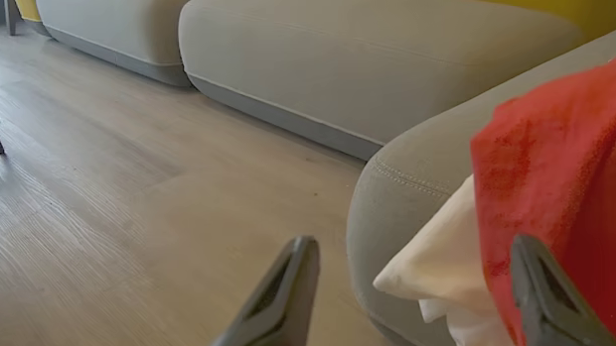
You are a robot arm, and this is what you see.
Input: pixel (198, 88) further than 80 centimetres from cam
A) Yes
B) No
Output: A
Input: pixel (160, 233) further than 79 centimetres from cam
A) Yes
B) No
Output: A
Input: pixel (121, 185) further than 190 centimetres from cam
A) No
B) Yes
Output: A
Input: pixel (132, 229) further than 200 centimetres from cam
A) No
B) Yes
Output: A
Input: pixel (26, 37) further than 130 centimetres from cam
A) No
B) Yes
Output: B
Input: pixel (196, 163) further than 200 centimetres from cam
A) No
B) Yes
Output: A
